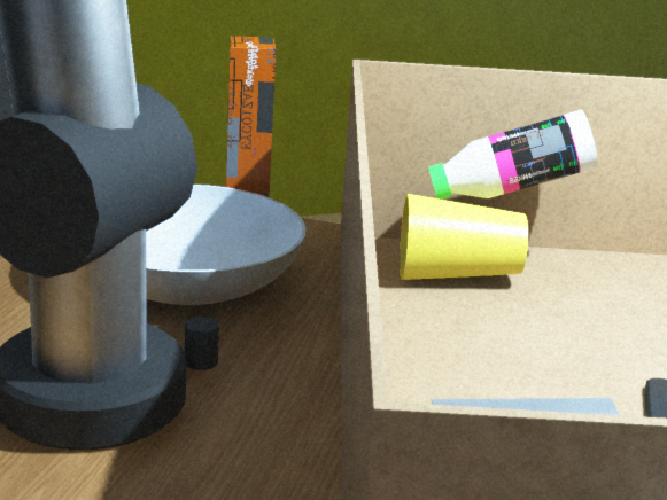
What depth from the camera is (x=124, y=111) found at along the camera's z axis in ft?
2.176

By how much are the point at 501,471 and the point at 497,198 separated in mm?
608

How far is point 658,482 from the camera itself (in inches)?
17.93

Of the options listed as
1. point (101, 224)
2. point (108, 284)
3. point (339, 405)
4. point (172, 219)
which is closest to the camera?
point (101, 224)

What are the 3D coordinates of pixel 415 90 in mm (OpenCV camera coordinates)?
(73, -143, 1000)

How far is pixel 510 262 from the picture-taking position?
941 mm

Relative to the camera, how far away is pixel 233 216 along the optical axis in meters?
1.006

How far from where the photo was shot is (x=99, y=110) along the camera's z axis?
650 mm

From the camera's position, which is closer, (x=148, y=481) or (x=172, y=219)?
(x=148, y=481)

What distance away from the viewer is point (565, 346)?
0.871 metres

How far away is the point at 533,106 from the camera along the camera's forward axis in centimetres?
100.6

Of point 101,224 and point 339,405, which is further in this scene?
point 339,405

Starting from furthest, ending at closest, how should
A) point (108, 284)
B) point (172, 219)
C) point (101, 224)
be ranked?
point (172, 219) > point (108, 284) > point (101, 224)

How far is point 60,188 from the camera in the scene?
0.637 m

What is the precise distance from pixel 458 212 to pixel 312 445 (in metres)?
0.292

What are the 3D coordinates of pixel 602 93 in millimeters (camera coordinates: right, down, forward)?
(240, -140, 1001)

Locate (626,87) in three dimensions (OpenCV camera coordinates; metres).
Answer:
(0.261, -0.145, 0.999)

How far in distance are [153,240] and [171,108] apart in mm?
297

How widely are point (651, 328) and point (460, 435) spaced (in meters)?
0.509

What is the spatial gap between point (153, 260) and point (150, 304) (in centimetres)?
7.7

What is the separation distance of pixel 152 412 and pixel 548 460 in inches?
13.01

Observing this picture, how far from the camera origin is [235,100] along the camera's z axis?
38.81 inches

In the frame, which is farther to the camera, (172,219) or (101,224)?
(172,219)
